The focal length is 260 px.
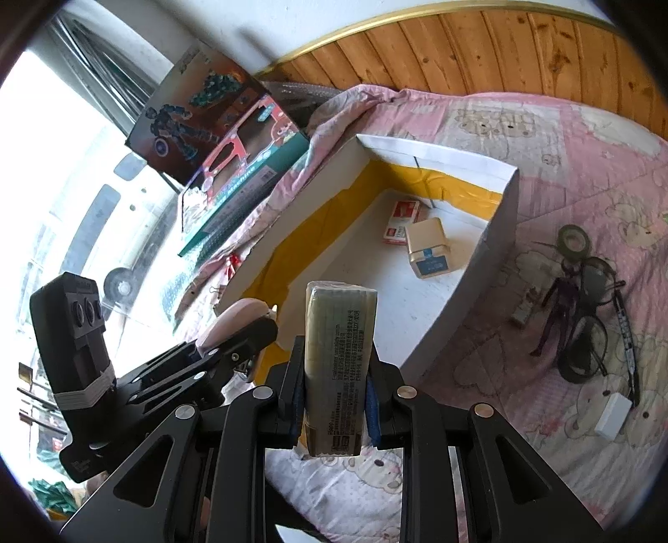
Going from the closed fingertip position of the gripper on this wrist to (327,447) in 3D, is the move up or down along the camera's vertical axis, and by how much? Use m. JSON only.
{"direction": "down", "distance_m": 0.035}

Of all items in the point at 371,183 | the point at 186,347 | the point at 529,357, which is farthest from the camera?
the point at 371,183

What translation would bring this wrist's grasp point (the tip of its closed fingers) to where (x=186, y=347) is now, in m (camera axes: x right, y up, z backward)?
(-0.111, -0.017, -0.040)

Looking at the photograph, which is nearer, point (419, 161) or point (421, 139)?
point (419, 161)

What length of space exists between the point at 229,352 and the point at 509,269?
298 millimetres

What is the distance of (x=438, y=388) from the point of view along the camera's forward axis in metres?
0.241

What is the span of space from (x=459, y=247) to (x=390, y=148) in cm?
15.3

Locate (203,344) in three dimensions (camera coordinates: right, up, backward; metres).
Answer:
(-0.083, -0.044, -0.149)

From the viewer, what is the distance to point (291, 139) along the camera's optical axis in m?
0.521

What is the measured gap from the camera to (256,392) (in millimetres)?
79

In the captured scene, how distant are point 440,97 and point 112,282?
16.169 ft

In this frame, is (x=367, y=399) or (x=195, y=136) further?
(x=195, y=136)

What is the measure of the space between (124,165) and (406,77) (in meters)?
4.711

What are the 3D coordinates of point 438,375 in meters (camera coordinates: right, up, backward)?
(0.116, -0.107, -0.247)

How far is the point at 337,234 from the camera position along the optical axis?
0.381 meters

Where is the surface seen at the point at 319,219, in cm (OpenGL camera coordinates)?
(-1.6, 7.9, -34.9)

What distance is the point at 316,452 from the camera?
0.091 metres

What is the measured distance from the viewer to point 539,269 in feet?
0.749

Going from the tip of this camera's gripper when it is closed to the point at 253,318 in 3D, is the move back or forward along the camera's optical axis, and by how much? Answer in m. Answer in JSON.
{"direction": "forward", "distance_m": 0.039}

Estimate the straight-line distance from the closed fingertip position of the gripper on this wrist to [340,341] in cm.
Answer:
4.2

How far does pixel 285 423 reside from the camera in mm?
69

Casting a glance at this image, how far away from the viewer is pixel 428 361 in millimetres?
201

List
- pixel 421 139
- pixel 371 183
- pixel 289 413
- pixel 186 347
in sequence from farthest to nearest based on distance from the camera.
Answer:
pixel 421 139
pixel 371 183
pixel 186 347
pixel 289 413

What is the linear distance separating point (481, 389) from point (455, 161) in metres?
0.239

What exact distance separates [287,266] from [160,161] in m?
0.738

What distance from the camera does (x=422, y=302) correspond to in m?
0.296

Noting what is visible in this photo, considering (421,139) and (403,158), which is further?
(421,139)
